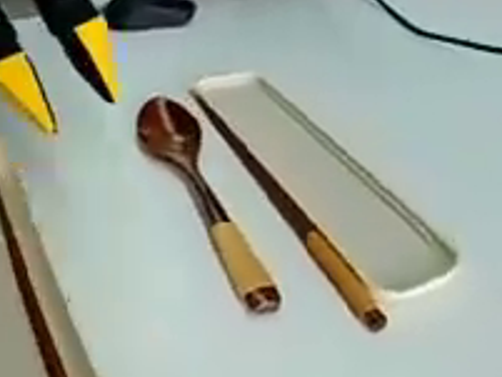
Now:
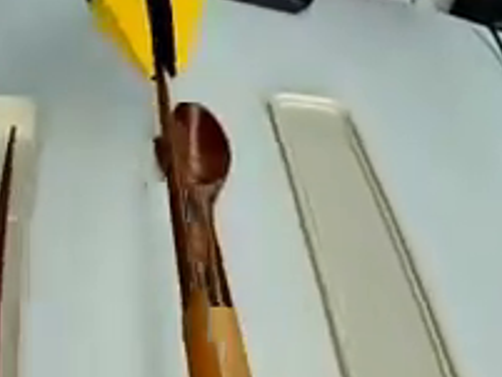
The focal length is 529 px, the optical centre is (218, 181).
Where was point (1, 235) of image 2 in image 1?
[16, 249]
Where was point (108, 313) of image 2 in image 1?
[130, 271]
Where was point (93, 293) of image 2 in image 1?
[111, 262]
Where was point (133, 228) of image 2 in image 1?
[122, 209]
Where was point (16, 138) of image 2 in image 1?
out of view
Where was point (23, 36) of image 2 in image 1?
out of view
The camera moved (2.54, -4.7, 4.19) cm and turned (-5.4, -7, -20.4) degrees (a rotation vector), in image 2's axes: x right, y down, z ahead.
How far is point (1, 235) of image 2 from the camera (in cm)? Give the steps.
Same point in image 1: (16, 249)
Lens distortion: too large to triangulate
Depth by eye ≈ 22.2 cm
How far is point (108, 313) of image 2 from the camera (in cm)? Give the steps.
Same point in image 1: (130, 271)
Lens distortion: small
Corrected for the turn = (130, 271) rotated by (5.4, 7, 20.4) degrees = (178, 196)
Disparity in y = 196 - 313 = -117 px
Pixels from centre = 196 - 181 = 15 px
Depth = (focal length × move down - pixels from centre × move ahead) / disparity = (529 × (-4.7) - 15 × 4.19) / (-117) = (-2486.3 - 62.85) / (-117) = -2549.15 / (-117) = 21.8 cm
